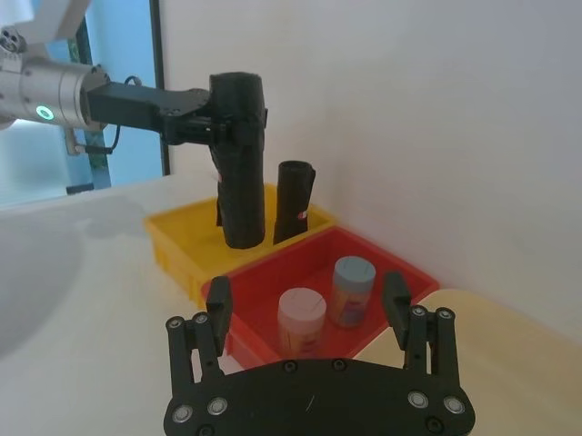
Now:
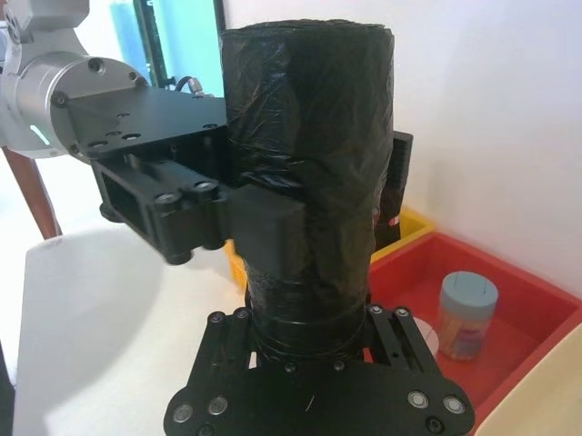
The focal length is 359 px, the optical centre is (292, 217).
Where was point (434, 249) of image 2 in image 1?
[334, 240]
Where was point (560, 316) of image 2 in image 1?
[420, 291]
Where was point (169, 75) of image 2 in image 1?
[90, 62]
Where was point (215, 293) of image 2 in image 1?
[137, 277]
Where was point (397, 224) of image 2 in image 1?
[305, 218]
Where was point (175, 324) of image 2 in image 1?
[97, 304]
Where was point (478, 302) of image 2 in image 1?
[361, 278]
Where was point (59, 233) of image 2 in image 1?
out of view
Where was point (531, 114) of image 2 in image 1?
[405, 135]
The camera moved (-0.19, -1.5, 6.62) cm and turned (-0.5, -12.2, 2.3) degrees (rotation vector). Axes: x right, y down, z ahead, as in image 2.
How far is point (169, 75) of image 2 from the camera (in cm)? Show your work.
Match in image 1: (90, 62)
Lens distortion: small
Without the rotation = (90, 62) rotated by (0.5, 12.2, -2.3) degrees = (175, 78)
Parallax in x = 175 - 169 = 6 px, too small to triangulate
Depth ~ 148.0 cm
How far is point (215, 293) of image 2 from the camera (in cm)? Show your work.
Match in image 1: (137, 277)
Lens distortion: small
Without the rotation = (137, 277) rotated by (0.5, 12.2, -2.3) degrees = (224, 274)
Parallax in y = 274 - 293 = -19 px
Pixels from centre = 274 - 217 = 57 px
Depth = (focal length * move down - pixels from centre * move ahead) / parallax = (359 * (-1.5) - 57 * 6.62) / (-19) = (-538.5 - 377.34) / (-19) = -915.84 / (-19) = 48.2 cm
